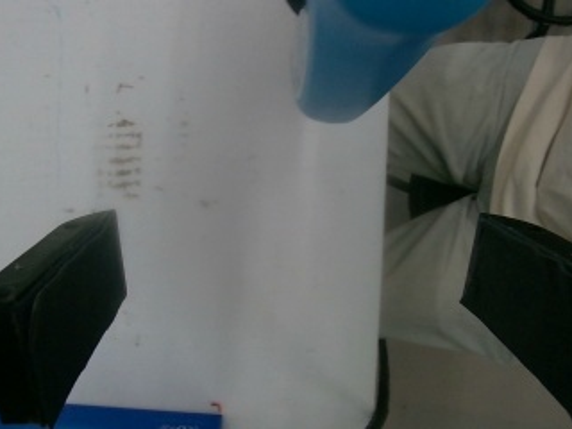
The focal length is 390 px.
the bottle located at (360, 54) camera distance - 11.3 cm
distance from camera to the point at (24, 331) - 5.9 cm
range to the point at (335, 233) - 35.9 cm
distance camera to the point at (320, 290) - 35.9 cm
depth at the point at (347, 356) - 36.2 cm
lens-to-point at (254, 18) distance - 35.2 cm
